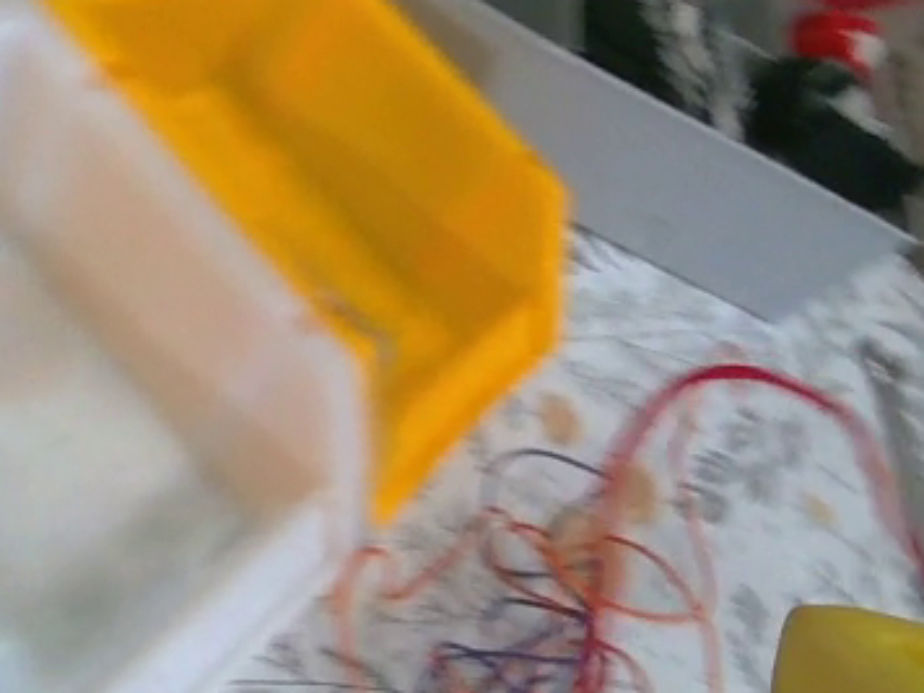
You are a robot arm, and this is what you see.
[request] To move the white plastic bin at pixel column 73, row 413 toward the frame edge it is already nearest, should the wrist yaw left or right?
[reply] Right.
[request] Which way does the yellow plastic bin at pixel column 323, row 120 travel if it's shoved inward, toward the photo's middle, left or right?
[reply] Right.
